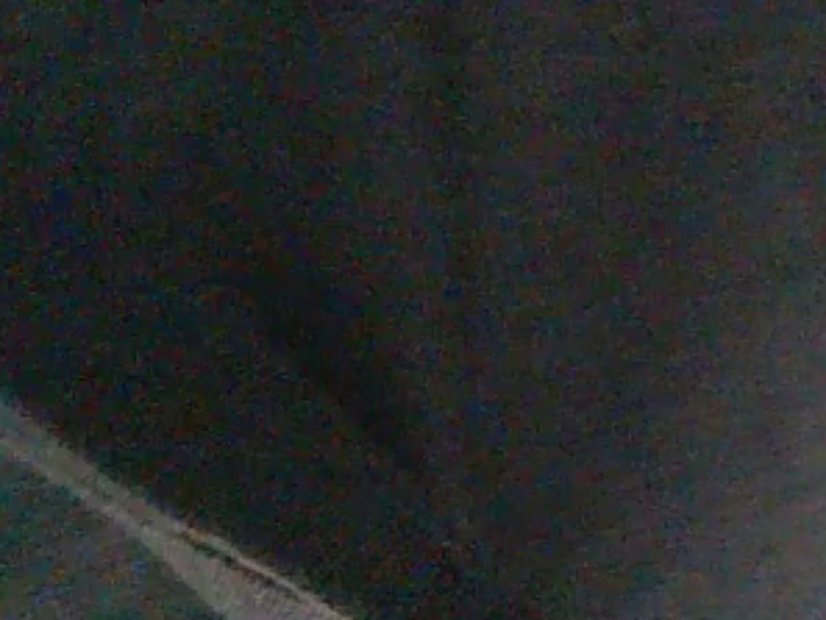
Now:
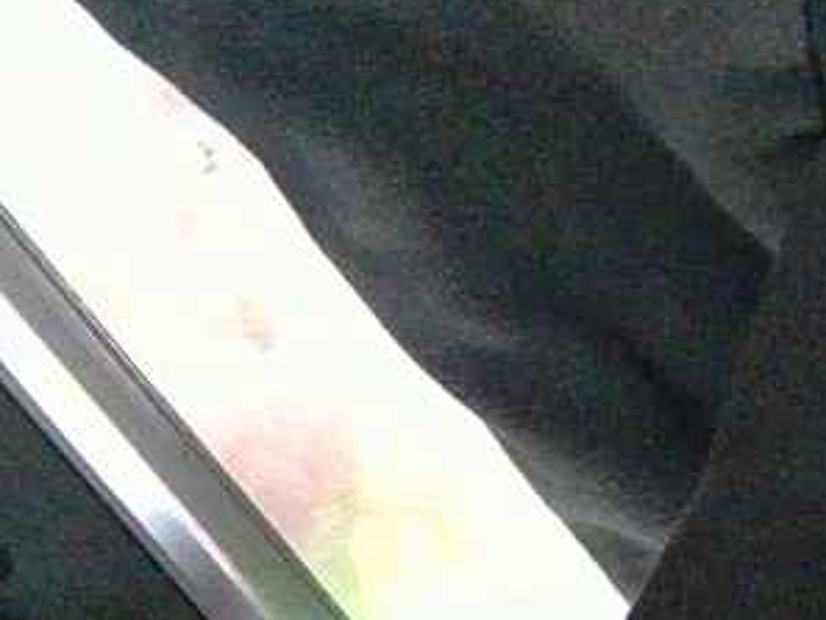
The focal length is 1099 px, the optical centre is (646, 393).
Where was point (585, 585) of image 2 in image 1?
out of view
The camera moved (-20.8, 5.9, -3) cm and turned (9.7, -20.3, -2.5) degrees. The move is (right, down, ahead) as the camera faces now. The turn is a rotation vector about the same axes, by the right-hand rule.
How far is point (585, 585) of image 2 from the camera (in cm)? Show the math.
In image 1: out of view, so can't triangulate
Depth ≈ 18.1 cm
